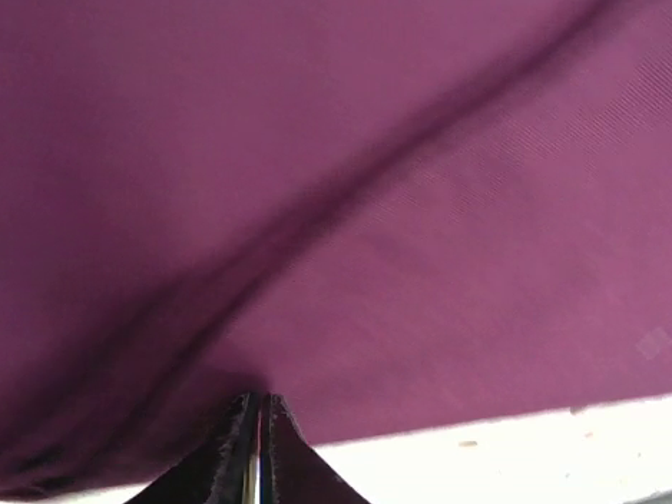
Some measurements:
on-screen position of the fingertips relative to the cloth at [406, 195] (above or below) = Below
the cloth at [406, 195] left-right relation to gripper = Right
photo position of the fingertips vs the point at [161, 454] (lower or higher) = Higher
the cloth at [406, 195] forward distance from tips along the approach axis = 3.3cm
